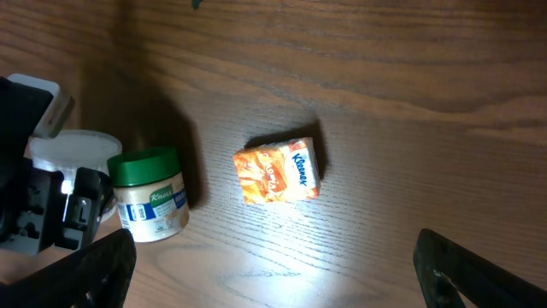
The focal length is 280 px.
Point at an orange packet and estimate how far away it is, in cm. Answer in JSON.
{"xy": [276, 167], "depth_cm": 24.6}
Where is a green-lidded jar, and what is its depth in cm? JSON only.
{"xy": [143, 170], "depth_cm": 25.1}
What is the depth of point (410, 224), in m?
0.258
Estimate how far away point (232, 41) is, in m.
0.258
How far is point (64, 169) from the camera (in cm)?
26.0
